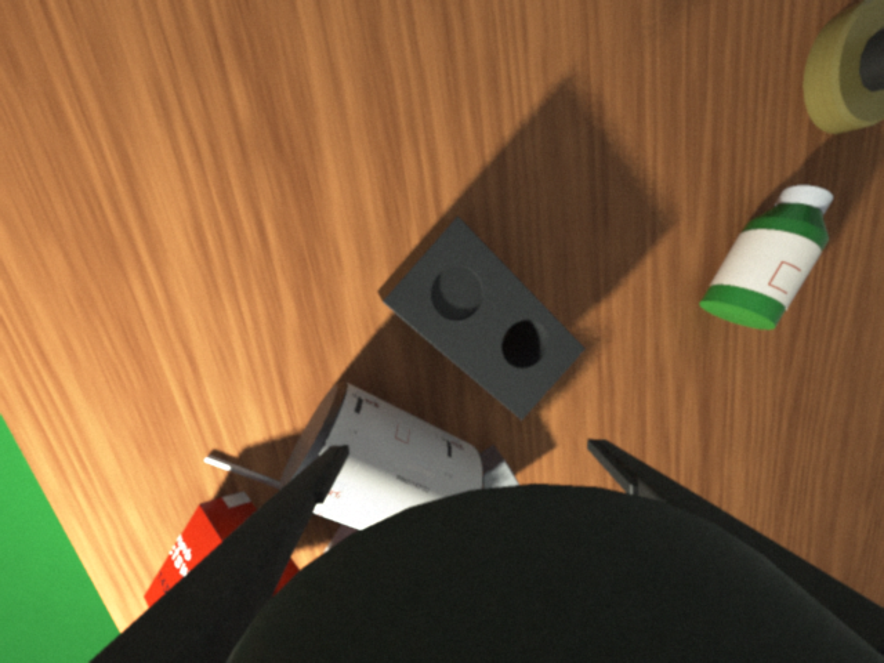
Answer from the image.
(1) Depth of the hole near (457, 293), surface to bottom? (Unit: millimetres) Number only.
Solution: 4
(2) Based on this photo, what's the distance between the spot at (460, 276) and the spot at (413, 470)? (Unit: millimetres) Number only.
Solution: 113
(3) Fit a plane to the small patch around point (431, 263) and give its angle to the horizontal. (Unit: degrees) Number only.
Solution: 0
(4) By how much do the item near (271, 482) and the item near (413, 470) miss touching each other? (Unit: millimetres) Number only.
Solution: 32
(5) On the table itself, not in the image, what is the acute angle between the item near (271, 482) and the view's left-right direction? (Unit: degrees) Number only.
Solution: 34
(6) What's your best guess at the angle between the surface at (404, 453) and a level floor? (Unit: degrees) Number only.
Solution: 45
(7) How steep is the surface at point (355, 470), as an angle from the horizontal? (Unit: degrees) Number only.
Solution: 17
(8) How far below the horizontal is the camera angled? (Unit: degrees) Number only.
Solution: 72
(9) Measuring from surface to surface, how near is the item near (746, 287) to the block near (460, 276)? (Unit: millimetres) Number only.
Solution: 135
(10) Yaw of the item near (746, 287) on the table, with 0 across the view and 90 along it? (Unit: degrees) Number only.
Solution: 62
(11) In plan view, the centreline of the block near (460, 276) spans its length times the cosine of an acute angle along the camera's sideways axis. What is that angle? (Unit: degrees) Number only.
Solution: 43
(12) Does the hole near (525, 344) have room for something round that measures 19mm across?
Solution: Yes
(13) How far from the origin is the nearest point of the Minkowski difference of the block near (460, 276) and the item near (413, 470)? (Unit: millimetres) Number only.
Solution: 37
